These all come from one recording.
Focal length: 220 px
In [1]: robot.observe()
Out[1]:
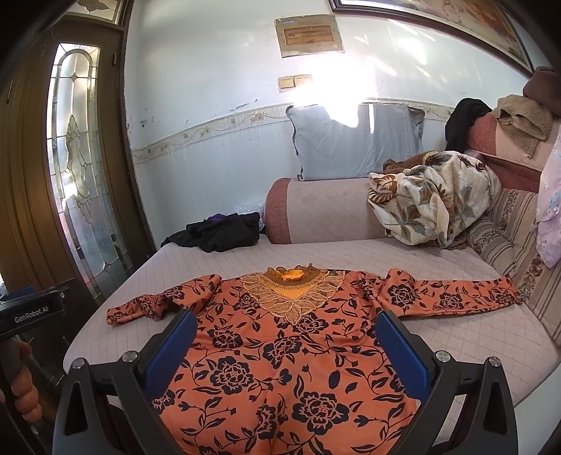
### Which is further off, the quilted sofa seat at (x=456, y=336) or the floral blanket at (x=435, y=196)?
floral blanket

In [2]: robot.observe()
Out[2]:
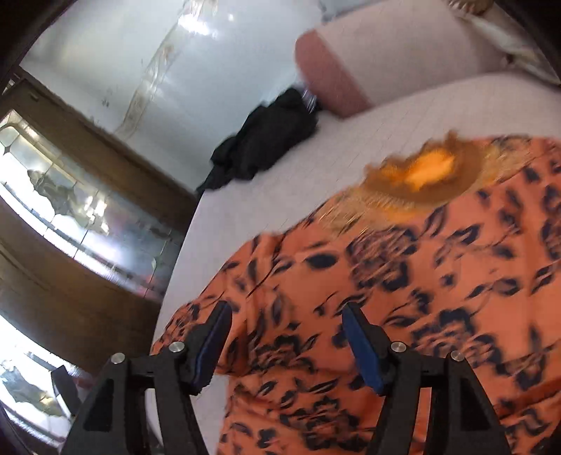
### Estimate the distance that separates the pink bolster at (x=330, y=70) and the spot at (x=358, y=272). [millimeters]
426

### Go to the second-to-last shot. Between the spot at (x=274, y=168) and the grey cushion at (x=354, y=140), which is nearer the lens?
grey cushion at (x=354, y=140)

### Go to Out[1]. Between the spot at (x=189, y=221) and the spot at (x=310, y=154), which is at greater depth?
spot at (x=189, y=221)

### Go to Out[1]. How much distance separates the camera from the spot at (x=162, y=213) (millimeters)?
1232

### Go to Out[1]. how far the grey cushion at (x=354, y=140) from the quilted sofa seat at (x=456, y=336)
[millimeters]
832

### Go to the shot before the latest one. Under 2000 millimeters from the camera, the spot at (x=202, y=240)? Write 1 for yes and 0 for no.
1

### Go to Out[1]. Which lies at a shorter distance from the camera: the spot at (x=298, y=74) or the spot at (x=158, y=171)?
spot at (x=298, y=74)

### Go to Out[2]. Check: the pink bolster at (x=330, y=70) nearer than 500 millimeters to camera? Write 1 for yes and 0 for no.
1

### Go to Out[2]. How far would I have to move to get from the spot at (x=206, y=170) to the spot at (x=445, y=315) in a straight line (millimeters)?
1142

